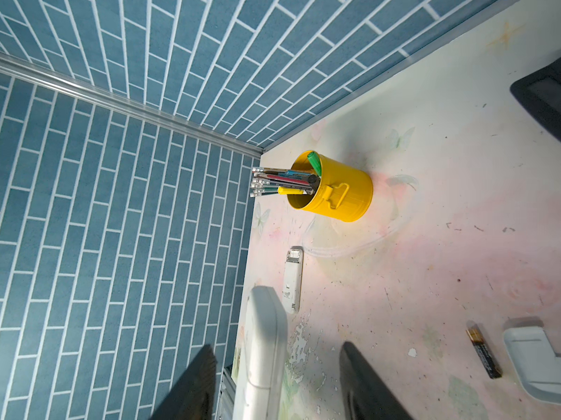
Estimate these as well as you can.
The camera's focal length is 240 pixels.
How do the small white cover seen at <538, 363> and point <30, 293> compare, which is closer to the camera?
the small white cover seen at <538, 363>
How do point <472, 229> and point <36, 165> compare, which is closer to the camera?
point <472, 229>
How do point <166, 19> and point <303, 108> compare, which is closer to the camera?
point <166, 19>
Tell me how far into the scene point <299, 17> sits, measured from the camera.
about 38.4 cm
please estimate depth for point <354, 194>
about 39.0 cm
